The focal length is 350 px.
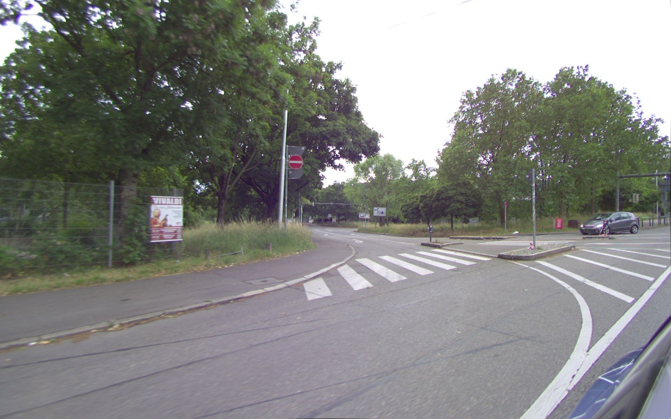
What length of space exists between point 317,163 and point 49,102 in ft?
51.1

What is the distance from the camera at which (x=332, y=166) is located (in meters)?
25.3

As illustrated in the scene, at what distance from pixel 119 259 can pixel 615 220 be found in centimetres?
2993

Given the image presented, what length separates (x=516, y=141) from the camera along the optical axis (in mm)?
32276

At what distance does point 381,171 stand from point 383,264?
54.8 metres

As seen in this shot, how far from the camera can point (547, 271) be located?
8.56 m

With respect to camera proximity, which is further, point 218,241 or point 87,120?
point 218,241

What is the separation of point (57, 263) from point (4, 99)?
39.6 feet

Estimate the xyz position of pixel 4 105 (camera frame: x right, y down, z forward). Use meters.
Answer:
(-13.84, -4.09, 14.70)

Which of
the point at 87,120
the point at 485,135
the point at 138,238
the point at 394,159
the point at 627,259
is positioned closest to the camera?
the point at 87,120

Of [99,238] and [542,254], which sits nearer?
[99,238]

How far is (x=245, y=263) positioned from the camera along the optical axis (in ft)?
32.1

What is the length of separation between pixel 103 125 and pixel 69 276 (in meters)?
3.36

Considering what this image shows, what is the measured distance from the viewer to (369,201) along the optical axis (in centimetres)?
7203

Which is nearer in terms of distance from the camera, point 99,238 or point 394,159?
point 99,238

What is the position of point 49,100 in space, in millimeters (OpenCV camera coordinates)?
(-6541, -2363, 8073)

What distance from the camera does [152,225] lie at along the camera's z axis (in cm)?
926

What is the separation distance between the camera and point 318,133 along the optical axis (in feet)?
67.1

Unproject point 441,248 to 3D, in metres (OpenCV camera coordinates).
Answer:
(4.84, 1.82, 15.17)

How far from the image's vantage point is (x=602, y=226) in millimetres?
24249

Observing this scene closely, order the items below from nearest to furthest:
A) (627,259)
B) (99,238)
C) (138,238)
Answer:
1. (99,238)
2. (138,238)
3. (627,259)

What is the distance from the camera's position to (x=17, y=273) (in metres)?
7.39

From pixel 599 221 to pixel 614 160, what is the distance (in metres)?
18.5
